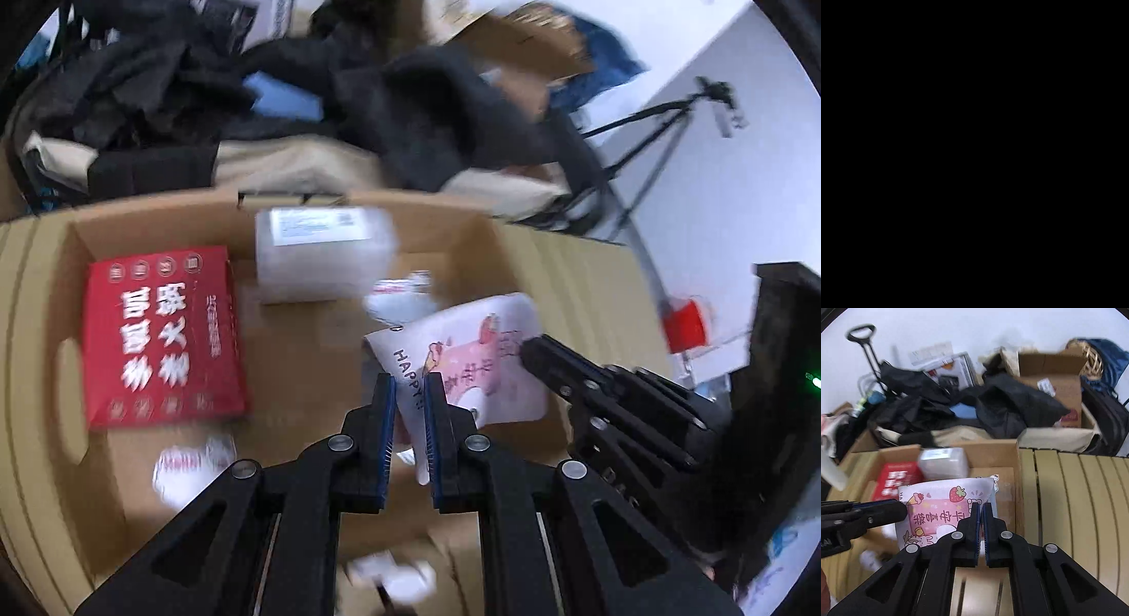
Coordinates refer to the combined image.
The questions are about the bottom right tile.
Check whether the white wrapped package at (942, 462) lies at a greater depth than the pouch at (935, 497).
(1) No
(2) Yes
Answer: 2
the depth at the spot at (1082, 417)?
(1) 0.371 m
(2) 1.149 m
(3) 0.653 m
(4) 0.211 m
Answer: 1
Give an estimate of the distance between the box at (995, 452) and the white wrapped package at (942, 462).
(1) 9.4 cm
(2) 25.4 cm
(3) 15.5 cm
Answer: 1
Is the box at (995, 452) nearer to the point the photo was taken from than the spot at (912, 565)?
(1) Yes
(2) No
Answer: 2
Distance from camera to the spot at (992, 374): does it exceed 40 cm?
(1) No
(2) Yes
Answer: 2
